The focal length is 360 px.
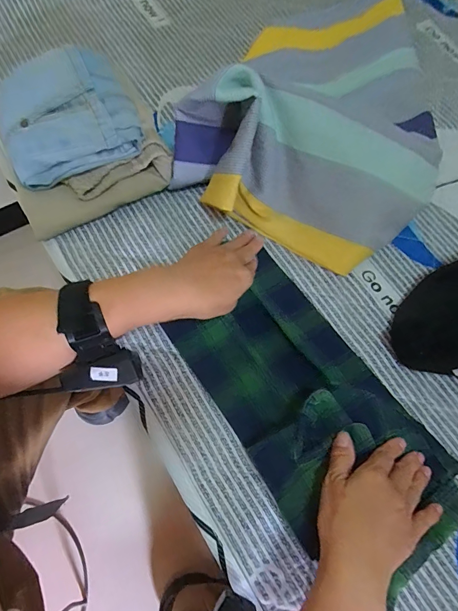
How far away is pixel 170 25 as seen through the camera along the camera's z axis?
589 millimetres

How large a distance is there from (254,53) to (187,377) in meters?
0.466

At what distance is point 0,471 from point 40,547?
373 mm

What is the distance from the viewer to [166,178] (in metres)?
0.454

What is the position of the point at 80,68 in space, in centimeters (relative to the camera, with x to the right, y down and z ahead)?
(-17.4, -27.4, 43.3)

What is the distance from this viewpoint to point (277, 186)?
44.7 centimetres

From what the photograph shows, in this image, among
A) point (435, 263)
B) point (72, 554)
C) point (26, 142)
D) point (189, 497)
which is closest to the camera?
point (189, 497)

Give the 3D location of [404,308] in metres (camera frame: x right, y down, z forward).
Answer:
(0.207, 0.006, 0.428)

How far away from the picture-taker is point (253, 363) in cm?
38.3

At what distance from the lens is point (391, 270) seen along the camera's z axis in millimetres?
454

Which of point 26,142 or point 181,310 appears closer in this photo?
point 181,310

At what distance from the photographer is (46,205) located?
0.439m

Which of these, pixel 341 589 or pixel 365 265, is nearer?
pixel 341 589

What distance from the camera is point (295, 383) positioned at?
1.217 ft

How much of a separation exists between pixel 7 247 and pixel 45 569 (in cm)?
74.4

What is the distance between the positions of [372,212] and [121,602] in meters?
0.785

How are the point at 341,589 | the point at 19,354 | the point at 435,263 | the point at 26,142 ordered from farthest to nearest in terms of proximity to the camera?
the point at 435,263
the point at 26,142
the point at 19,354
the point at 341,589

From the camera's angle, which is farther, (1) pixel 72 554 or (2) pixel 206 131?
(1) pixel 72 554

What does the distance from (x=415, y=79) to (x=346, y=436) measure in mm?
542

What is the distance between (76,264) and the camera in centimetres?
41.8

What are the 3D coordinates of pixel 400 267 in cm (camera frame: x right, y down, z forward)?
(21.3, -4.6, 45.6)

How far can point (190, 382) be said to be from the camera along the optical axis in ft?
1.232

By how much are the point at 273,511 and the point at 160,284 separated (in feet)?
0.792
